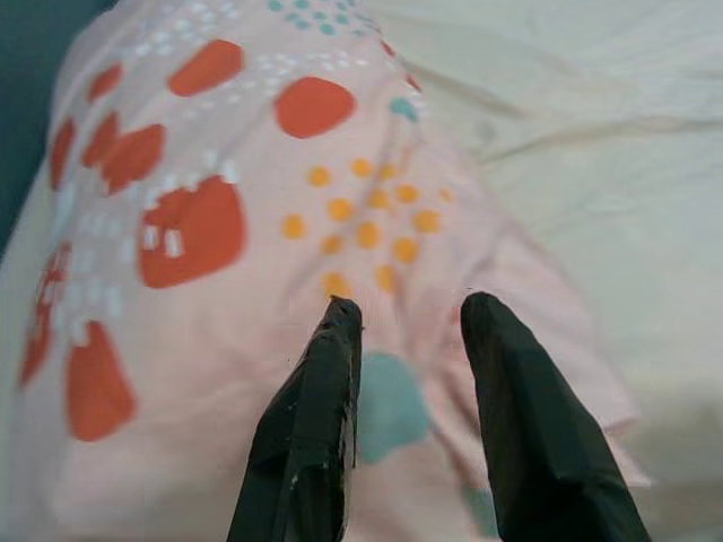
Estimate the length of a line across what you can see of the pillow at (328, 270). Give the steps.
Actual size ≈ 31.3 cm
Edges: (45, 269), (558, 271)
Size in the image = √((558 - 45)² + (271 - 269)²) = 513 px
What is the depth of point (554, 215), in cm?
42.4
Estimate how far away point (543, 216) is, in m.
0.42
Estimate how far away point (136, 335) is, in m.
0.23
